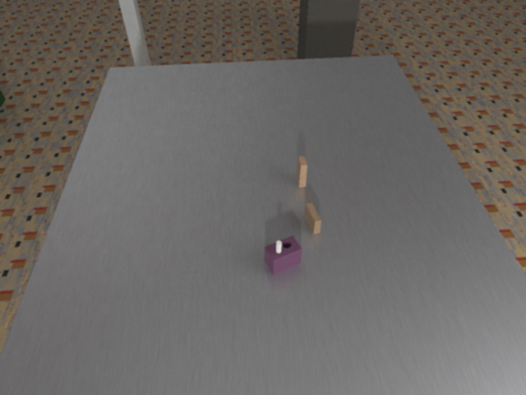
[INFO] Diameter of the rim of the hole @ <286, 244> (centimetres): 1.9
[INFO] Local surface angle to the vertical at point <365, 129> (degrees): 90
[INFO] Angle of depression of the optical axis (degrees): 46
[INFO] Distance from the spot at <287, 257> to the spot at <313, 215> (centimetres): 12.5
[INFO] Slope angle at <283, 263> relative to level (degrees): 90
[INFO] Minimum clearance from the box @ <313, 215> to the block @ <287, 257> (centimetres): 6.5
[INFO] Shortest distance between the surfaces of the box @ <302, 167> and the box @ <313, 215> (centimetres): 9.1
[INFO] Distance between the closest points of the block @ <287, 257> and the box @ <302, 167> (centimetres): 18.8
